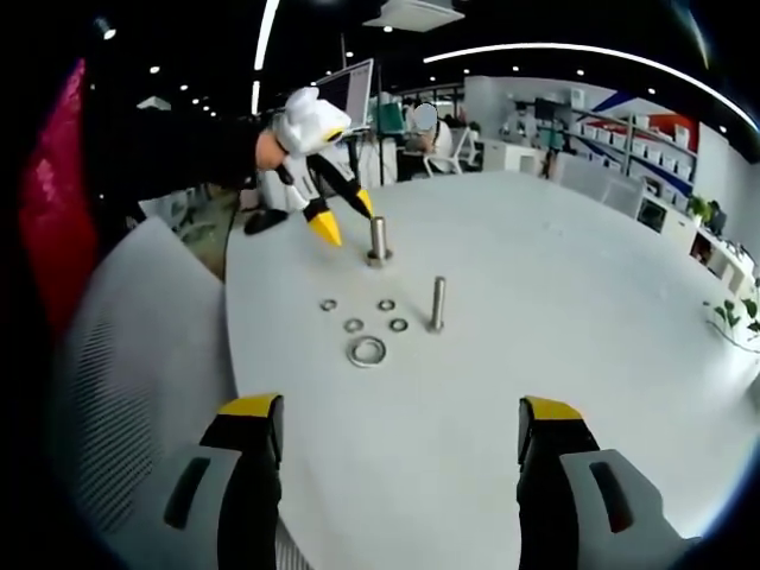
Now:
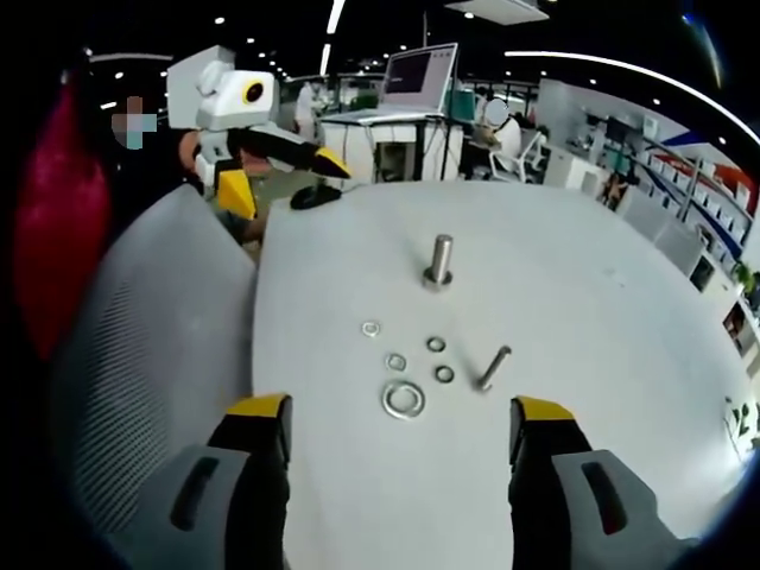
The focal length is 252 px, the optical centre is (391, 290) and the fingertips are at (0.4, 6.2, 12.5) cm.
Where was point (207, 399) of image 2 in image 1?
[191, 399]
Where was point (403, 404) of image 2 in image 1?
[367, 355]
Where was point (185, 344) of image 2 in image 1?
[166, 358]
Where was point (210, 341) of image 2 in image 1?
[189, 353]
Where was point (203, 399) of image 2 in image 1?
[187, 400]
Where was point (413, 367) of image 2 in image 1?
[370, 325]
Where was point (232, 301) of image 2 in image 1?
[205, 317]
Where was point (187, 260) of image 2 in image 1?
[164, 279]
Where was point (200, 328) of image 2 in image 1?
[179, 344]
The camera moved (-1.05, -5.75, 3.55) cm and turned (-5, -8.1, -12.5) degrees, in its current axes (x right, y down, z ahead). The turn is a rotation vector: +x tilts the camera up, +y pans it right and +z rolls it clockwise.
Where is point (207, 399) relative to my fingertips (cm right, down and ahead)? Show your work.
Same point in image 1: (191, 399)
Lens distortion: too large to triangulate
Depth ≈ 17.1 cm
Right of the camera ≈ -17.1 cm
Down from the camera ≈ 10.2 cm
Offset = (right, down, depth) − fingertips = (-17.1, 10.2, 17.1) − (0.4, 6.2, 12.5) = (-17.5, 4.0, 4.6) cm
Would closing now pinch that exact spot? no
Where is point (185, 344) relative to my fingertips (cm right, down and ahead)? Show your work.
Same point in image 1: (166, 358)
Lens distortion: too large to triangulate
Depth ≈ 17.3 cm
Right of the camera ≈ -19.2 cm
Down from the camera ≈ 5.1 cm
Offset = (right, down, depth) − fingertips = (-19.2, 5.1, 17.3) − (0.4, 6.2, 12.5) = (-19.6, -1.1, 4.8) cm
Would closing now pinch that exact spot? no
